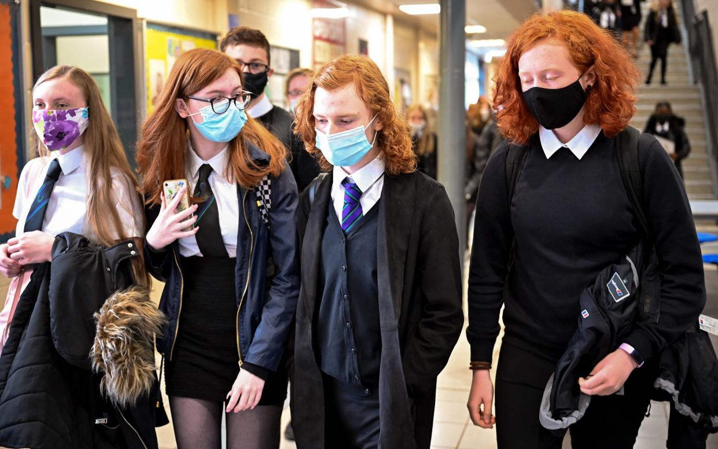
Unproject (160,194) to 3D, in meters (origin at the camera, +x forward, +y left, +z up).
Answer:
(2.41, 0.63, 0.10)

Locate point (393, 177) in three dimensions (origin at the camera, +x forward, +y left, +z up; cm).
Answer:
(219, -10, 13)

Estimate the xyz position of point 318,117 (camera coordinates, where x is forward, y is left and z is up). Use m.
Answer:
(2.18, 0.12, 0.31)

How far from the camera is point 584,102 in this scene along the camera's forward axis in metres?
2.08

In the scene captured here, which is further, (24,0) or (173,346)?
(24,0)

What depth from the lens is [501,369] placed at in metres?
2.19

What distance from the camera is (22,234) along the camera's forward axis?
2.36 metres

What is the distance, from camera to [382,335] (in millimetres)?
2045

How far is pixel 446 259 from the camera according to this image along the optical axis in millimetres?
2115

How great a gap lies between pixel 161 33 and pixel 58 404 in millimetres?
5645

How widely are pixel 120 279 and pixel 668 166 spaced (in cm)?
161

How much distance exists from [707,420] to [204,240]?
1.54m

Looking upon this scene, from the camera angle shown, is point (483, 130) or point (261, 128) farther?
point (483, 130)

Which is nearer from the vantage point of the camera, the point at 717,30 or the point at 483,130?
the point at 483,130

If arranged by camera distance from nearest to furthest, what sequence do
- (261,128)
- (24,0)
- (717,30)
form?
(261,128), (24,0), (717,30)

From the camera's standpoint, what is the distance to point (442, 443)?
4230 mm

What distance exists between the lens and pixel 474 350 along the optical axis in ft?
7.36

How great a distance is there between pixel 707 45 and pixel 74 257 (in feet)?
36.1

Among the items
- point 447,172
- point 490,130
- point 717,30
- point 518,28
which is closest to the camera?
point 518,28

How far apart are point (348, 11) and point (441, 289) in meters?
12.3

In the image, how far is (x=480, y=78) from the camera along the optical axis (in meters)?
29.9

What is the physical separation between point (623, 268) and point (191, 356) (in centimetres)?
132

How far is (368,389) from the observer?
2.15 meters
